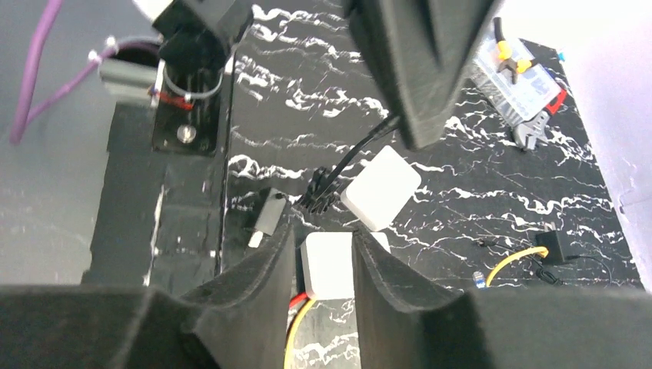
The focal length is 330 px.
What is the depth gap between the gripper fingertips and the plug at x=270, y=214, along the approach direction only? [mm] 140 mm.
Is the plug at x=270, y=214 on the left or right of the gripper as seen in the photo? Left.
